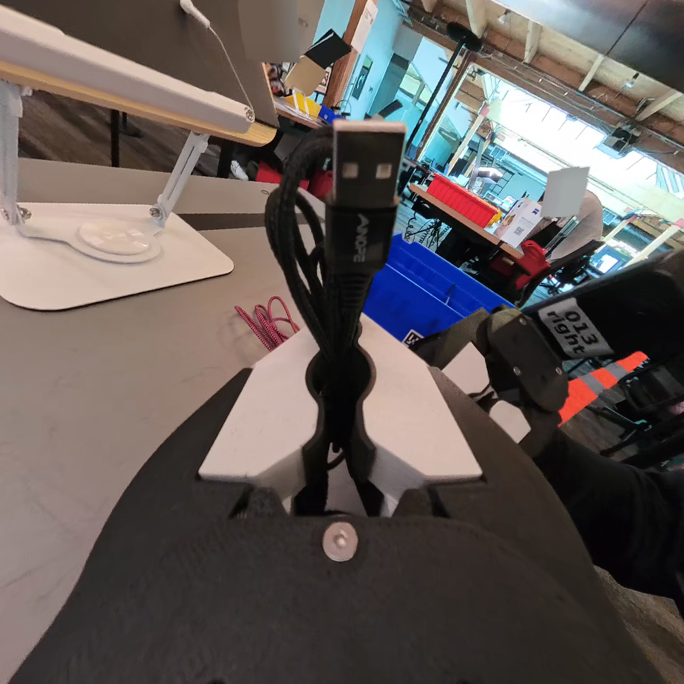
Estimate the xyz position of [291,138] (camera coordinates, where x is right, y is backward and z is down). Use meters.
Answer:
(-0.483, -2.731, -1.941)

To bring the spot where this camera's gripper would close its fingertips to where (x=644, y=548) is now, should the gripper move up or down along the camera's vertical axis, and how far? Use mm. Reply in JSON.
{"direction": "down", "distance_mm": 228}

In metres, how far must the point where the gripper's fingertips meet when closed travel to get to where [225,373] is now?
0.17

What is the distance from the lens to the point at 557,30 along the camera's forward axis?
2927 mm

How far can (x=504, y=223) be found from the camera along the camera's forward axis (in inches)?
67.07

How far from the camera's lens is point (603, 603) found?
4.5cm

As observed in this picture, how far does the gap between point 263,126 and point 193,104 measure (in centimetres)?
11.0

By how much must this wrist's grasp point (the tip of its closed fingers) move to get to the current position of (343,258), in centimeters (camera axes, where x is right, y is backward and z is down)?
(0.0, 8.5, -0.4)

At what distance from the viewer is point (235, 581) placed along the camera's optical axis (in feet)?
0.15

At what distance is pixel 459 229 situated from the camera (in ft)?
5.47

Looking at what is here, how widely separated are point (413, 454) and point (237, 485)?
40 mm

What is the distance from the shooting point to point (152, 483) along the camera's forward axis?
62mm

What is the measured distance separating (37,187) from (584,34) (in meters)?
4.70

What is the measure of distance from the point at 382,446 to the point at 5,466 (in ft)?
0.74

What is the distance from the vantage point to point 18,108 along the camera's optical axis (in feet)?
0.65

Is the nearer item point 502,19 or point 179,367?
point 179,367

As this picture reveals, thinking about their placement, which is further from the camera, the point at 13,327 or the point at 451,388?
the point at 13,327

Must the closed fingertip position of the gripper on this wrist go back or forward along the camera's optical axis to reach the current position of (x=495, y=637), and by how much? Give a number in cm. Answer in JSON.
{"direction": "back", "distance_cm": 11.2}

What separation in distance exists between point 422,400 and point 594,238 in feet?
8.99

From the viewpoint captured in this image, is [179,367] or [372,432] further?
[179,367]

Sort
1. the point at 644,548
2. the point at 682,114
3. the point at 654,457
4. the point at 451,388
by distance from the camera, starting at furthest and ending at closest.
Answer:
the point at 682,114 → the point at 654,457 → the point at 644,548 → the point at 451,388

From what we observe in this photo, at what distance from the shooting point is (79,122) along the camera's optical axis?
6.914ft

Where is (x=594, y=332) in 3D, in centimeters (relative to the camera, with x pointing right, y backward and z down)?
(15.0, -17.1, -0.6)

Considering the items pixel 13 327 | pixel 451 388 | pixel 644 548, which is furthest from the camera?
pixel 644 548

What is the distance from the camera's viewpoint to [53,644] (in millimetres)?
42

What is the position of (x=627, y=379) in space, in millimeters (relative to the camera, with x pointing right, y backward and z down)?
(2215, -2229, 292)

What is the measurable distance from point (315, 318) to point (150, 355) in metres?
0.23
